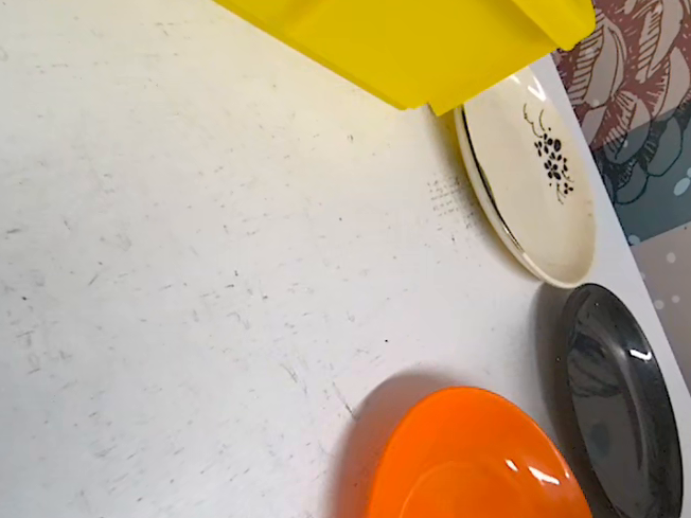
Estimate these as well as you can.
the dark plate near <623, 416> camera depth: 43.5 cm
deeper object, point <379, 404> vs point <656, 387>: Point <656, 387>
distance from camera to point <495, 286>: 38.7 cm
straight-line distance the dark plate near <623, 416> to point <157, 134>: 32.9 cm
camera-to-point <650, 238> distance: 62.3 cm
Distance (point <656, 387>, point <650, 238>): 19.5 cm
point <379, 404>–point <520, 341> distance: 13.2 cm
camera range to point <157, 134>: 25.2 cm
